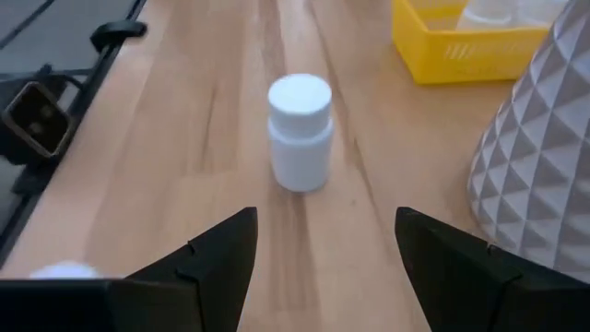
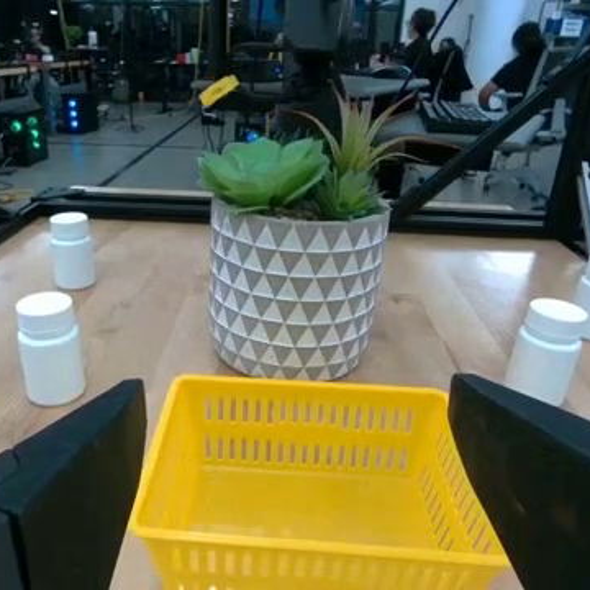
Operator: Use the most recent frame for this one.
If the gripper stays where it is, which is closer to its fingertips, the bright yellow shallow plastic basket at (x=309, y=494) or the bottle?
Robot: the bright yellow shallow plastic basket
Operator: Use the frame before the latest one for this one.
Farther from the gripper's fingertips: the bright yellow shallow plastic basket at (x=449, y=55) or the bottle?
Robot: the bright yellow shallow plastic basket
